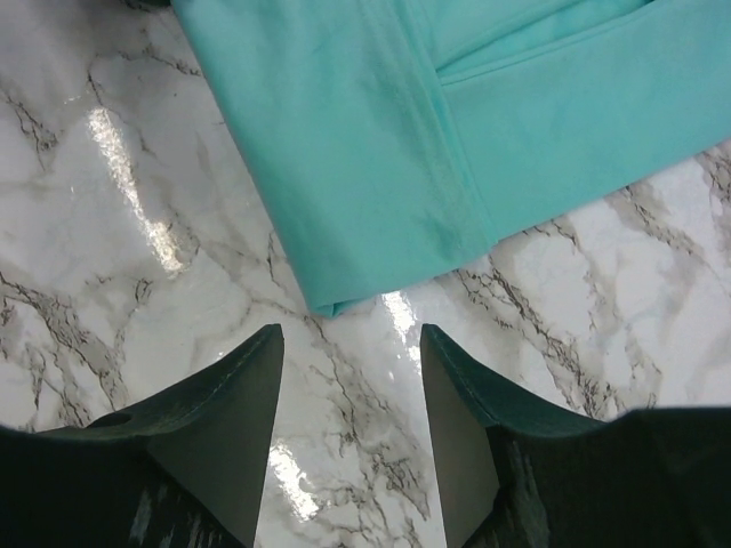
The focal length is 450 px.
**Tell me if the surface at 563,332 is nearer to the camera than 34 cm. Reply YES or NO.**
YES

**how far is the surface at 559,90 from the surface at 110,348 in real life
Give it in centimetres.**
28.6

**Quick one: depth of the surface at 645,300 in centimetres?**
26.6

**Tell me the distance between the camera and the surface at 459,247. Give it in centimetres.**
22.5

